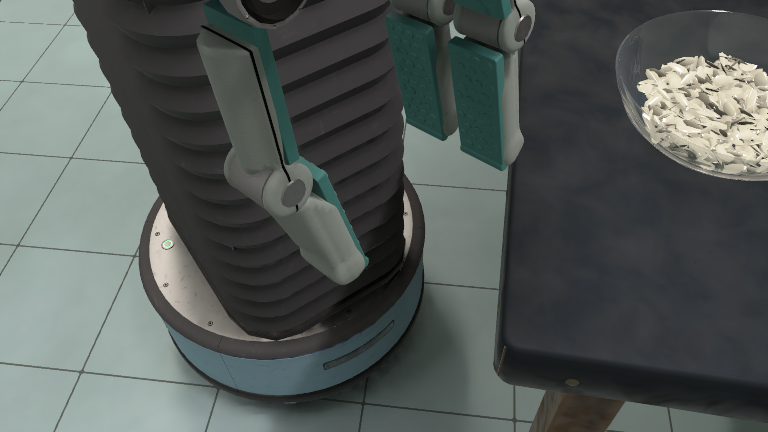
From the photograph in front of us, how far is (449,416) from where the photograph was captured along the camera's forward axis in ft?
3.699

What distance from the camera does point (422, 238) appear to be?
1083mm

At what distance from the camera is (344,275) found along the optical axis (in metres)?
0.193

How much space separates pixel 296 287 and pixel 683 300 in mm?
574

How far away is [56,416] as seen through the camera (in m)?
1.147

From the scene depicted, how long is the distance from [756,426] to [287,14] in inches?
49.71

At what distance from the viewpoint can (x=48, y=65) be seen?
5.931 ft

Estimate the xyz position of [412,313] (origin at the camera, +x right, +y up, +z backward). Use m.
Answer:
(0.052, -0.178, -1.145)

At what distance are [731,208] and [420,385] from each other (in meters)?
0.802

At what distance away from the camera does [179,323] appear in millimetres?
987

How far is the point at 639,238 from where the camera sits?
17.28 inches

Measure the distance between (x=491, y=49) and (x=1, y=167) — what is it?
1682mm

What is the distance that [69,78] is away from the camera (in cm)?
176.8

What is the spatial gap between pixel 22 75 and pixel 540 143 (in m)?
1.755

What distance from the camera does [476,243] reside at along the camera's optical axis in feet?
4.488

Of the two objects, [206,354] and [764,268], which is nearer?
[764,268]

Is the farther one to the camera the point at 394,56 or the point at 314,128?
the point at 314,128

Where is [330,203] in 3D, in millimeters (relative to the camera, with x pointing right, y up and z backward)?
(-15, 3, -173)

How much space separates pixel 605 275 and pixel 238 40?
0.348 m

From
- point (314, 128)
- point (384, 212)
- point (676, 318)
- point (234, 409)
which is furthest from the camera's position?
point (234, 409)

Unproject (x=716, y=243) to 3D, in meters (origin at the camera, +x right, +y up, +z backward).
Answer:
(0.230, -0.019, -0.435)

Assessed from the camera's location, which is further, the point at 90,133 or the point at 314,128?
the point at 90,133

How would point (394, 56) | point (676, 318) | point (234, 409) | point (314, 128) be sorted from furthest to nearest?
point (234, 409) → point (314, 128) → point (676, 318) → point (394, 56)
